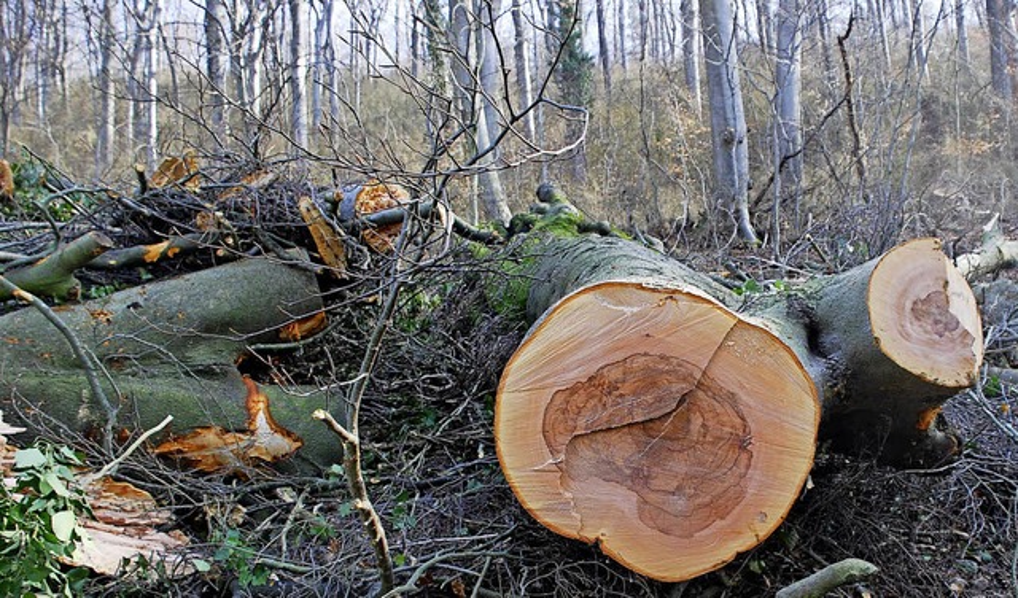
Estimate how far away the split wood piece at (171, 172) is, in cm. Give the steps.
Edge pixels: (149, 178), (199, 178)
Actual size ≈ 26.2 cm
Size in pixels = 199 - 149 = 50 px
Focal length ≈ 780 px
Distance = focal length · actual size / size in pixels = 780 · 26.2 / 50 = 408.7 cm
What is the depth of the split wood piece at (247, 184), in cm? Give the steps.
Edge pixels: (217, 197), (278, 176)
Actual size ≈ 32.9 cm
Size in pixels = √((278 - 217)² + (197 - 176)²) = 65 px
Distance = focal length · actual size / size in pixels = 780 · 32.9 / 65 = 394.8 cm
